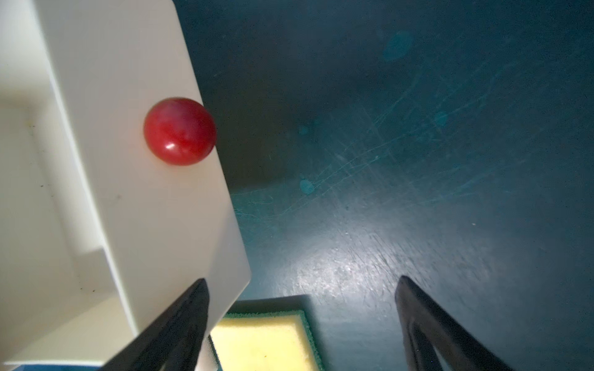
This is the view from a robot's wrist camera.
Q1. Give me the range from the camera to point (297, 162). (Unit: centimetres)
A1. ~18.4 centimetres

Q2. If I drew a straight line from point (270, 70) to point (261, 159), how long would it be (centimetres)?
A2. ~7.4 centimetres

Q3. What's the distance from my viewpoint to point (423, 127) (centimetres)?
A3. ~14.2 centimetres

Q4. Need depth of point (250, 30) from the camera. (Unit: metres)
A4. ~0.182 metres

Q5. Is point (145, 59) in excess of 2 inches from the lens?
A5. yes

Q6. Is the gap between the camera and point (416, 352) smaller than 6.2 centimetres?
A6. no

